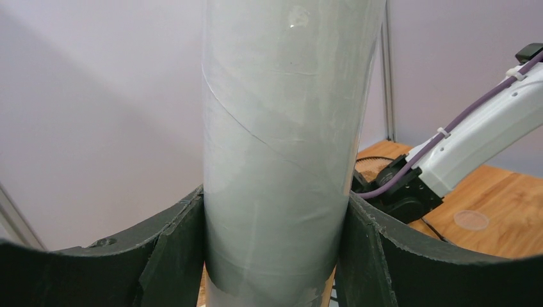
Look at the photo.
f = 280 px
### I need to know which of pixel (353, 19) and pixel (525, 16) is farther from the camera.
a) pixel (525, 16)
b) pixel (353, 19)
a

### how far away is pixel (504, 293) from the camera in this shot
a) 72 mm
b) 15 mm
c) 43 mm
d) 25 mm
c

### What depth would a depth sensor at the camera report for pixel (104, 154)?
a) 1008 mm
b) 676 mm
b

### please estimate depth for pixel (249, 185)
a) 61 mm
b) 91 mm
b

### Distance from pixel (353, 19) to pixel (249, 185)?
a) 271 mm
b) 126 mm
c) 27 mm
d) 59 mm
d

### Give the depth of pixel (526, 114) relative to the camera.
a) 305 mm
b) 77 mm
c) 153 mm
a

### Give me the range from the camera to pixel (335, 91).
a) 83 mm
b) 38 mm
a

